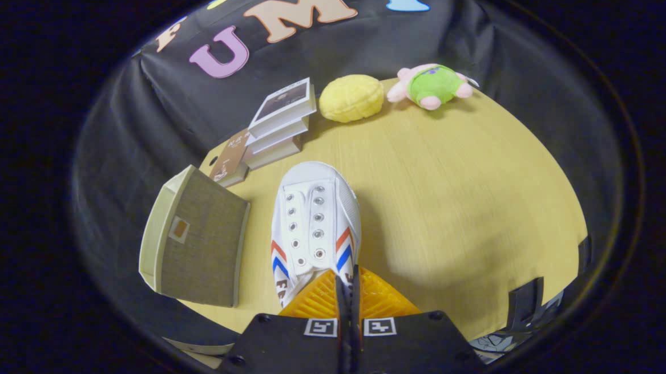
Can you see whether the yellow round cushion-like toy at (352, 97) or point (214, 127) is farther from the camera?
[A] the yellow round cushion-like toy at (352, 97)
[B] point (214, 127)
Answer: B
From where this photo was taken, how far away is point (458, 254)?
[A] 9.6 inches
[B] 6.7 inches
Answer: B
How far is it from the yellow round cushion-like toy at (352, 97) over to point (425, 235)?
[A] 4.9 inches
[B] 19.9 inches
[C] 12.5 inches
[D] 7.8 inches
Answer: C
